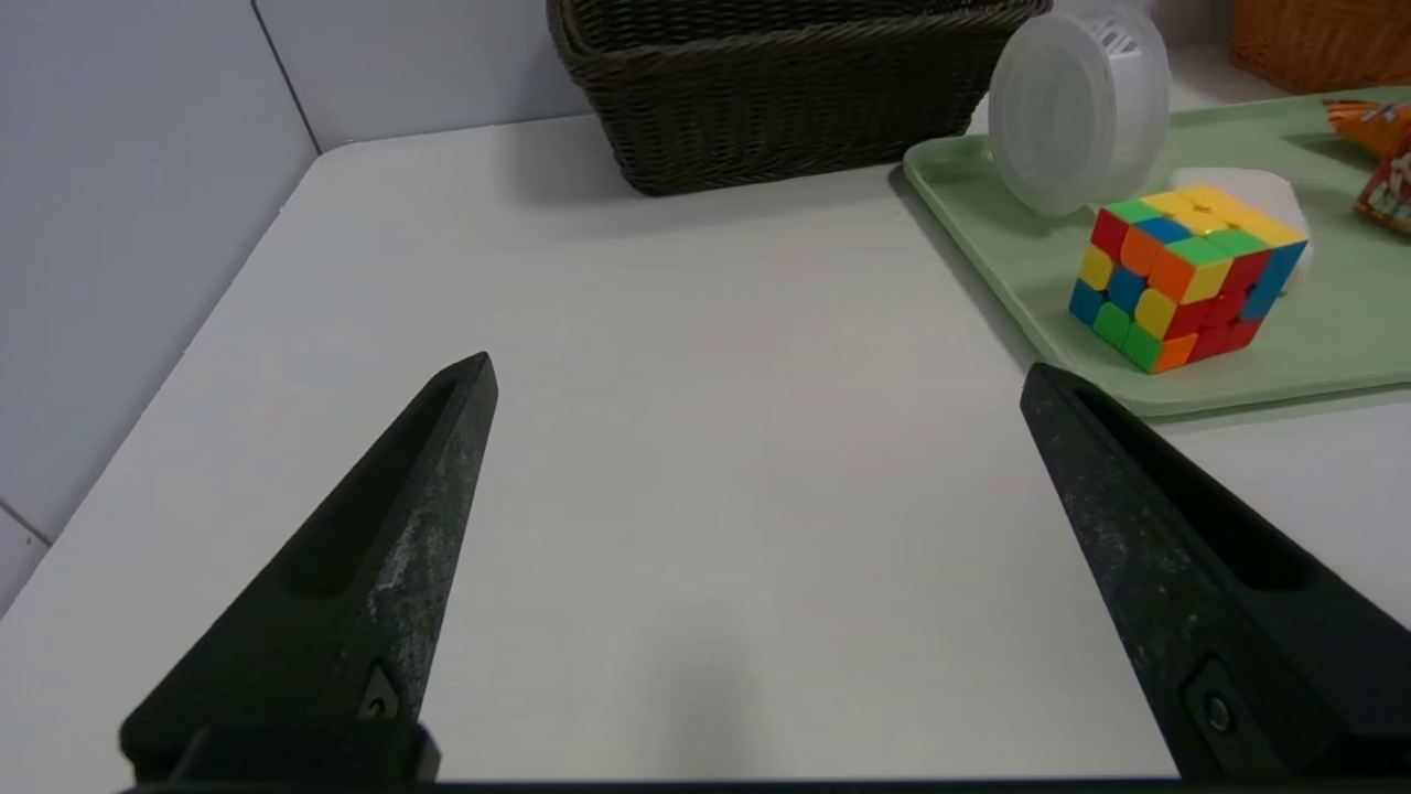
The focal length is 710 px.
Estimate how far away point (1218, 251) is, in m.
0.275
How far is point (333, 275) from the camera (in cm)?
43.2
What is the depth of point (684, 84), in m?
0.397
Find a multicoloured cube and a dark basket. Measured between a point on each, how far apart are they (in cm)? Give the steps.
Multicoloured cube: at (1193, 257), depth ~ 27.5 cm
Dark basket: at (746, 89), depth ~ 41.1 cm
Difference across the image ~ 20.8 cm
Depth difference = 41.1 - 27.5 = 13.6 cm
Distance = sqrt(difference across the image**2 + depth difference**2) = sqrt(20.8**2 + 13.6**2) = 24.9 cm
